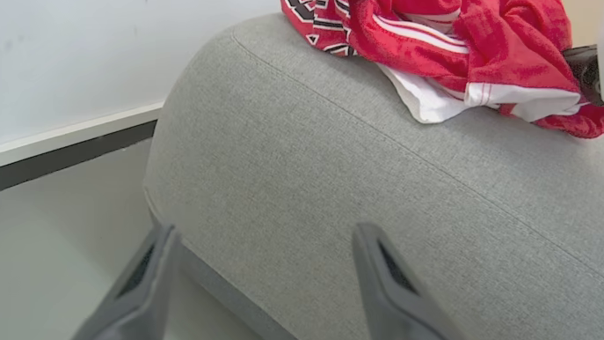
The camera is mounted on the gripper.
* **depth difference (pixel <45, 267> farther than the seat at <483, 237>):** 5.8 inches
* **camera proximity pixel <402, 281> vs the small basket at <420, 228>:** not visible
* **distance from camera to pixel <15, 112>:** 19.9 inches
